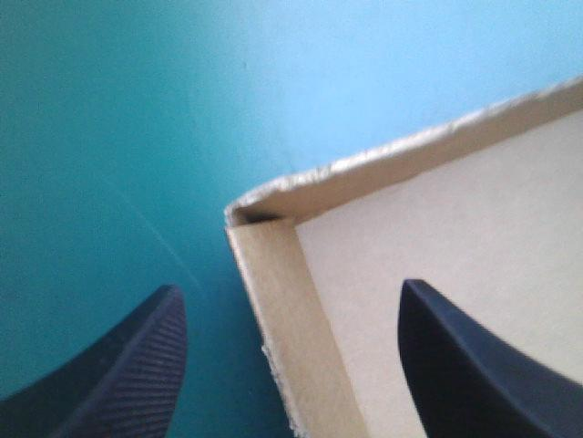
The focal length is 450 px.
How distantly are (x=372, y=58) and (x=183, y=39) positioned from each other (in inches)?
4.71

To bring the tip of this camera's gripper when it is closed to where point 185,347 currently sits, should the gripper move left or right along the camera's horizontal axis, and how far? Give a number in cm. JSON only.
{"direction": "left", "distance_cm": 2.8}

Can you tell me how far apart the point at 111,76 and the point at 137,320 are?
9.21 inches

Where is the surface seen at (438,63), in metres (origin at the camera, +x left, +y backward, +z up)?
(-0.092, -0.277, 0.081)

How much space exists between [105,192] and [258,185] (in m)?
0.096

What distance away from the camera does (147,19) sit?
29.1cm

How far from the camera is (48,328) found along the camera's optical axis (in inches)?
10.96

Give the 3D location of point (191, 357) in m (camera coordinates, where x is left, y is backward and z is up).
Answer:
(0.057, -0.270, -0.096)

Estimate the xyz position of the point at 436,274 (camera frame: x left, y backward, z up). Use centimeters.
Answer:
(-8.7, -26.5, -4.5)

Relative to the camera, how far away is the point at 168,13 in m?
0.290

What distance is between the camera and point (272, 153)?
0.280 m

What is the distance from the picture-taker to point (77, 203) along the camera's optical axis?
28.4cm

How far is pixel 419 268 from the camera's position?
266 mm

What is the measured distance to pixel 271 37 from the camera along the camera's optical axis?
0.284m

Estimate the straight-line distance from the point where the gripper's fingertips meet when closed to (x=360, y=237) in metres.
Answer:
0.156

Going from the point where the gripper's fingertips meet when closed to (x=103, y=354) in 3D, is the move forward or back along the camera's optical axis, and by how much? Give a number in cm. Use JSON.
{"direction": "back", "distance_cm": 3.7}

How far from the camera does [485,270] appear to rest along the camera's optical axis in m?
0.263

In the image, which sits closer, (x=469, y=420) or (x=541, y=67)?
(x=469, y=420)

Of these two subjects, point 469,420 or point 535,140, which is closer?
point 469,420

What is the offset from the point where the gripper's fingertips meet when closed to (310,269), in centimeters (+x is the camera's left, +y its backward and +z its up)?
(-1.2, -14.8, -1.2)

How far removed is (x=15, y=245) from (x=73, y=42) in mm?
134

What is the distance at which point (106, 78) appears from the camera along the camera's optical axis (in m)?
0.289

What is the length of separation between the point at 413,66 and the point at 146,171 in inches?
6.98

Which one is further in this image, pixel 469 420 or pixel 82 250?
pixel 82 250

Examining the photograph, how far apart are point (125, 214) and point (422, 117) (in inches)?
7.57
